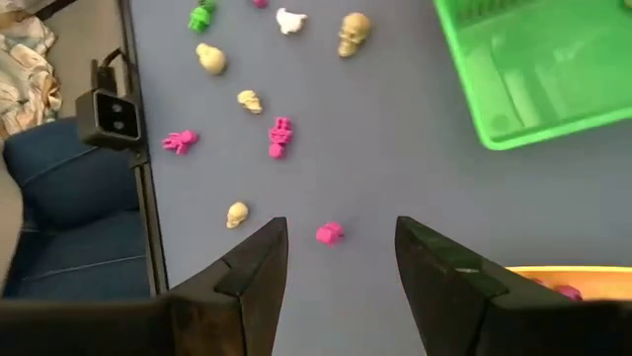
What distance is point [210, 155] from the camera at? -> approx. 0.302 meters
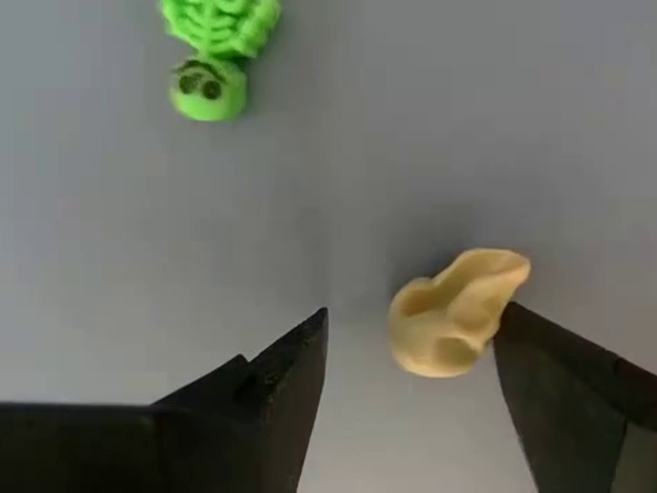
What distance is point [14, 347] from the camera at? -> approx. 0.124 meters
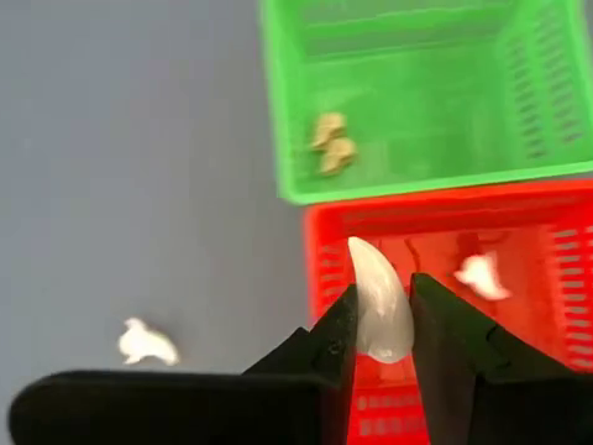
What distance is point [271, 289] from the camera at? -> approx. 0.236 meters
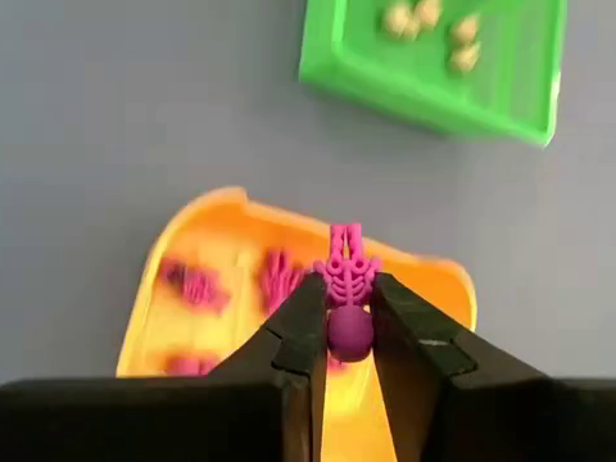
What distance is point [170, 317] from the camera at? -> approx. 0.182 meters
